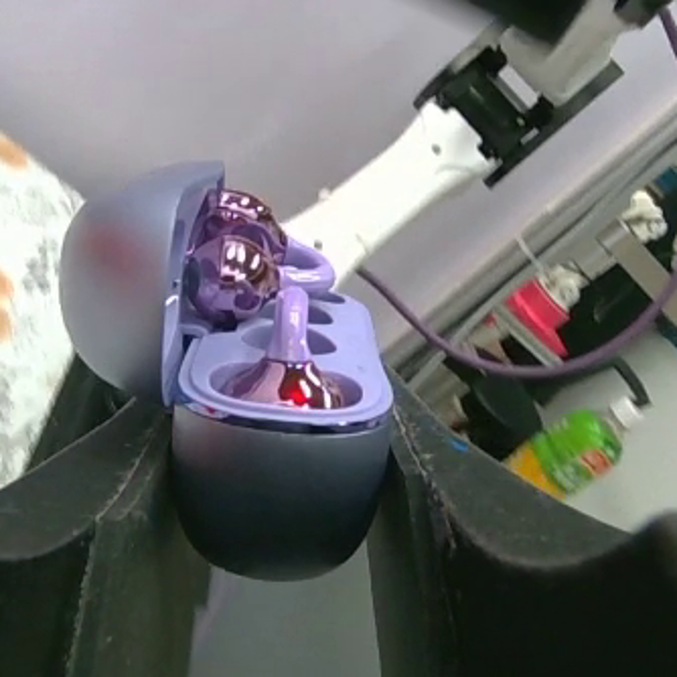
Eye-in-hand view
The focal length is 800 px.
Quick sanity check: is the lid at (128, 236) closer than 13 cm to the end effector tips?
Yes.
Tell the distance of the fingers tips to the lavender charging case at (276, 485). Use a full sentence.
The Euclidean distance from the gripper fingertips to the lavender charging case at (276, 485) is 6.1 cm.
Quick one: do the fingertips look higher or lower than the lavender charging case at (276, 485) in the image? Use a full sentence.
In the image, the fingertips appear higher than the lavender charging case at (276, 485).
